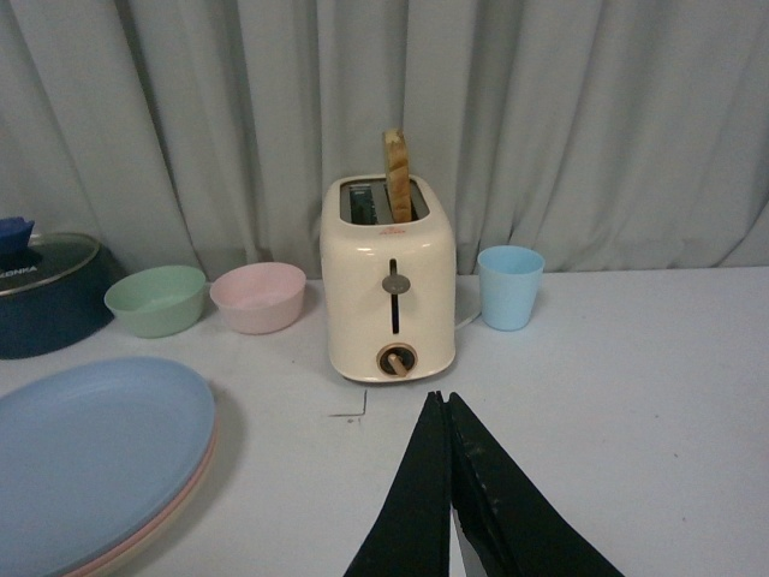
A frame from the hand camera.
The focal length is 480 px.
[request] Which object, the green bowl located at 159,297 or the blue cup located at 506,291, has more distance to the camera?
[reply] the green bowl
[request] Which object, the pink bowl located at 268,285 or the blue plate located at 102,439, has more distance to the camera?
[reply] the pink bowl
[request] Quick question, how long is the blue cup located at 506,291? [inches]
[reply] 4.2 in
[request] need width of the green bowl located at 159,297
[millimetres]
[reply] 117 mm
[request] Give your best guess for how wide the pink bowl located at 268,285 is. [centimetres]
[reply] 11.3 cm
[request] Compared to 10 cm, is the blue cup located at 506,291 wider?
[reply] no
